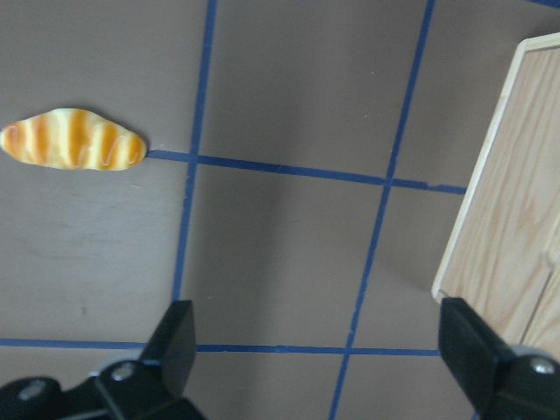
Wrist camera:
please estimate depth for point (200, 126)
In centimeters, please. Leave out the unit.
44.6
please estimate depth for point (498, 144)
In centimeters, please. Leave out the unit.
48.3
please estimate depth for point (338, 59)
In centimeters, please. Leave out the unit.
45.3
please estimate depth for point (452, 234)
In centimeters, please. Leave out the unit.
53.3
